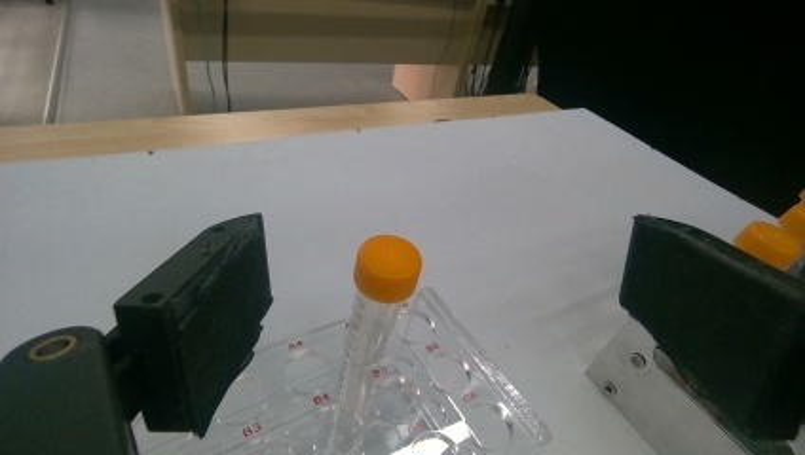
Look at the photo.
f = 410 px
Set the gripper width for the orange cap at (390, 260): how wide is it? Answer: 2.0 cm
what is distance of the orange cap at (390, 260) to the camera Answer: 12.9 cm
